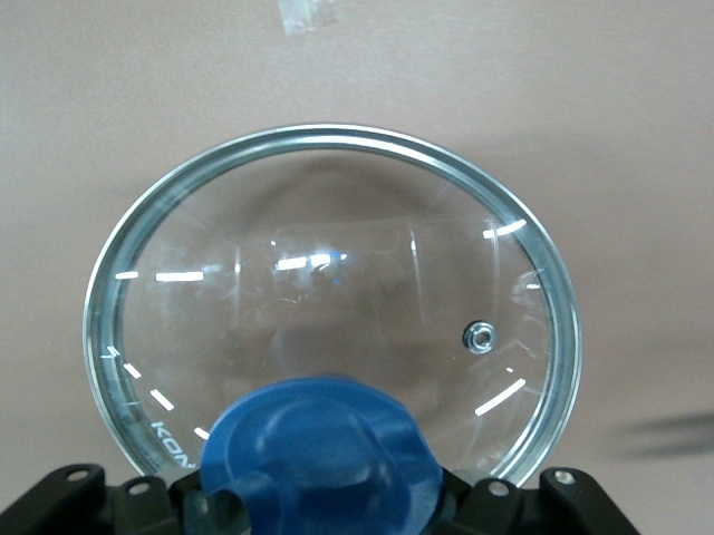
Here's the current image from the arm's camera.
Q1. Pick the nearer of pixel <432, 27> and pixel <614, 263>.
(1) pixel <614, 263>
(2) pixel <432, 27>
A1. 2

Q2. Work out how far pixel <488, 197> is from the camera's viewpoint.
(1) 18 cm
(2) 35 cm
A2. 1

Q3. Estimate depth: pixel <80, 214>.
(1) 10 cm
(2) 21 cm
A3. 2

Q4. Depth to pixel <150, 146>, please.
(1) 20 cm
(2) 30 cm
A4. 1

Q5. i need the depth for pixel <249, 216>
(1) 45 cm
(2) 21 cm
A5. 2

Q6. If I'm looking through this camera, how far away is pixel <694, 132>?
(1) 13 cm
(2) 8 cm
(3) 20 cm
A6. 3

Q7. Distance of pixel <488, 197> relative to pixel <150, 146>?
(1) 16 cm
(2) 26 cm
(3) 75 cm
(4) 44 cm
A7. 1

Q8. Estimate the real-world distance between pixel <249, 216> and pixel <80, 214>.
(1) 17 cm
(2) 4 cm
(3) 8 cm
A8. 3

